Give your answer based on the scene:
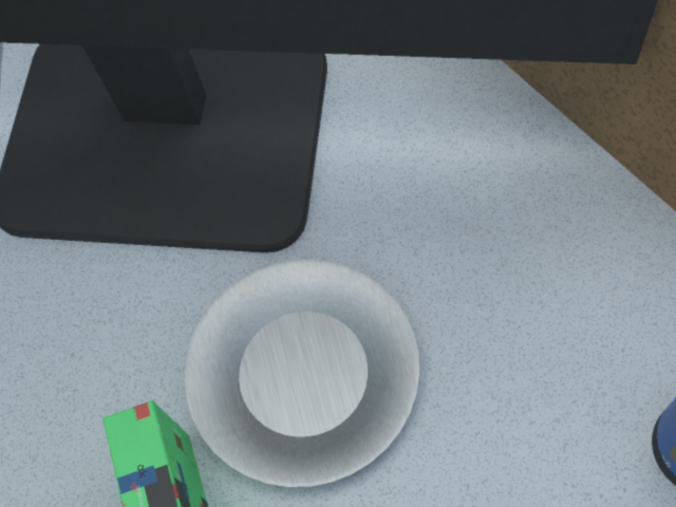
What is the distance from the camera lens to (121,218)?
0.616m

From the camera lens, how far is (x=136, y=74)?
592 millimetres

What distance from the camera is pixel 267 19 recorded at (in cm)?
51.0

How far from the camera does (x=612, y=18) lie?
18.82 inches

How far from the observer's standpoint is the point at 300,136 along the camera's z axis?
630mm

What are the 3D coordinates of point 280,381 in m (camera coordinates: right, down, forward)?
(-0.035, 0.079, 0.566)

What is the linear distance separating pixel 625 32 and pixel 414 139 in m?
0.180

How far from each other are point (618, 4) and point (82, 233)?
0.363 m

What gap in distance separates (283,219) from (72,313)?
0.495 feet

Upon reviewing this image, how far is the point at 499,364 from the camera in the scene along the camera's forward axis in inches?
22.11

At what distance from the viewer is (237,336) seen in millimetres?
576

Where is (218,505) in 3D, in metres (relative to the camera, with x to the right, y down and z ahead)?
(-0.071, 0.148, 0.543)

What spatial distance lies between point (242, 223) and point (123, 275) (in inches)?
3.41

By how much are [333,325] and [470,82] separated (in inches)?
7.98

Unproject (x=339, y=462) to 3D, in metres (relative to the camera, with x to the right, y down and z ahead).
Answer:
(0.001, 0.121, 0.533)

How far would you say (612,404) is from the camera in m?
0.546

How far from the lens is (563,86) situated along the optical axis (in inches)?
23.85

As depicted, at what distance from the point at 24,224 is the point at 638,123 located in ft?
1.322
